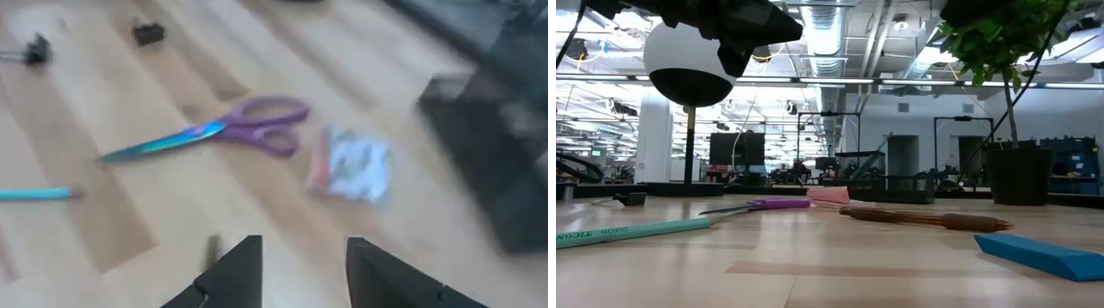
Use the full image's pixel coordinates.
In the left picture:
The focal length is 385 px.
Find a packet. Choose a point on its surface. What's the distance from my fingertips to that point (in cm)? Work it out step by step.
Where the fingertips would meet: at (307, 250), depth ≈ 10.9 cm
Packet: at (354, 164), depth ≈ 36.7 cm
Ahead = object depth − fingertip depth = 36.7 − 10.9 = 25.8 cm
Right of the fingertips ≈ 6.9 cm
Down from the fingertips ≈ -3.9 cm
Total distance = √(ahead² + right² + down²) = √(25.8² + 6.9² + (-3.9)²) = 27.0 cm
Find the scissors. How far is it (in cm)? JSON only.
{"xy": [232, 130], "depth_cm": 37.0}
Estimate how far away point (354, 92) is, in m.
0.451
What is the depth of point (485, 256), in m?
0.338
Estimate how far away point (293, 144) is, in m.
0.382
